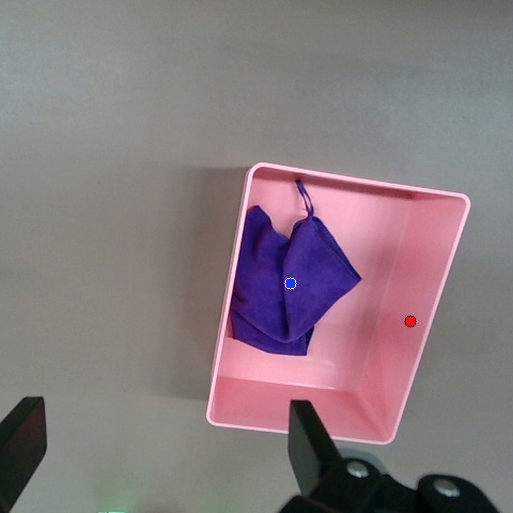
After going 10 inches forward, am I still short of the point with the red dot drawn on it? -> Yes
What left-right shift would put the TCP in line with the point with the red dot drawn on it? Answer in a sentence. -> It's 11.0 inches to the right.
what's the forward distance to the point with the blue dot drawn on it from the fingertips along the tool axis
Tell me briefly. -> Approximately 14.7 inches.
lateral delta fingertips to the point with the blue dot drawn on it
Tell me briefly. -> Just about 5.2 inches to the right.
